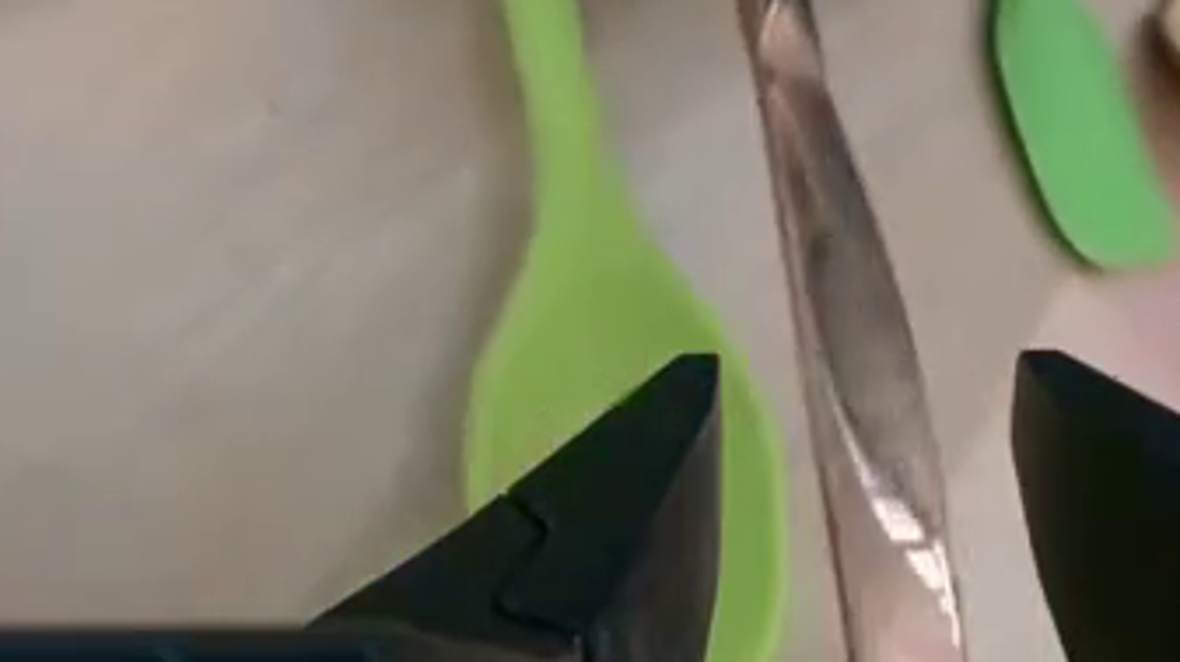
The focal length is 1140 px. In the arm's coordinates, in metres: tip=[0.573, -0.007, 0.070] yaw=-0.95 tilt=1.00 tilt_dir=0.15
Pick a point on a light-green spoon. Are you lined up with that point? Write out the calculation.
Light-green spoon: at (547, 267)
Spot straight below the gripper: (578, 510)
Offset right in the picture ≈ -0.011 m
Offset up in the picture ≈ 0.031 m
Picture right, in the arm's axes = (cos(yaw), sin(yaw)) = (cos(-0.95), sin(-0.95)) = (0.582, -0.813)
Picture up, in the arm's axes = (-sin(yaw), cos(yaw)) = (0.813, 0.582)
Move = offset right × picture right + offset up × picture up = -0.011 × (0.582, -0.813) + 0.031 × (0.813, 0.582) = (0.019, 0.027) m
Target = tip + move = (0.573, -0.007) + (0.019, 0.027) = (0.592, 0.020) m
Length of the move = √(0.019² + 0.027²) = 0.033 m
Lined up (within 0.02 m)? 0.033 ≥ 0.02, so no
